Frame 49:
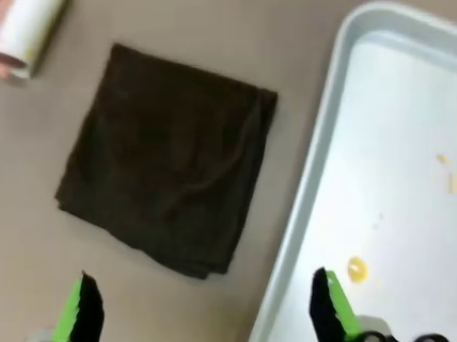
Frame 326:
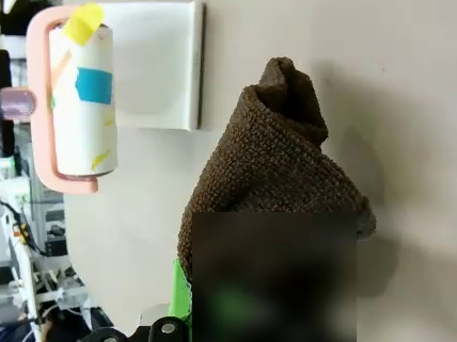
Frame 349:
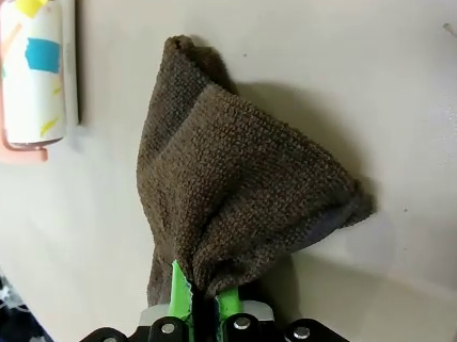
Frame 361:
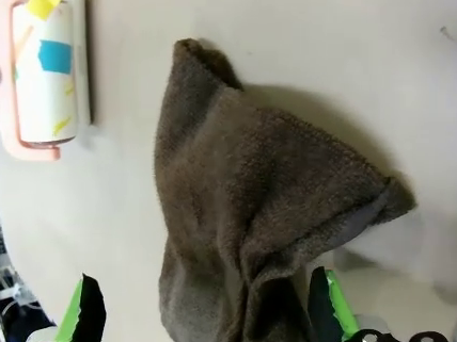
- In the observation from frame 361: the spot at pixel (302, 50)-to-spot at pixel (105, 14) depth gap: 10.3 centimeters.
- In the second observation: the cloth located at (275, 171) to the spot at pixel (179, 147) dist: 24.1 centimeters.
